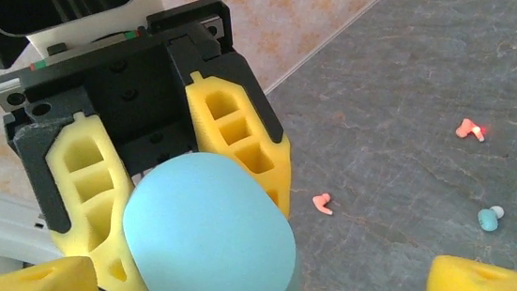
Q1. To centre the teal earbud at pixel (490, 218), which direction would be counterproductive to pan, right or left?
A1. left

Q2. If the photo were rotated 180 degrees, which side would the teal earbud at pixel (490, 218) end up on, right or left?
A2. left

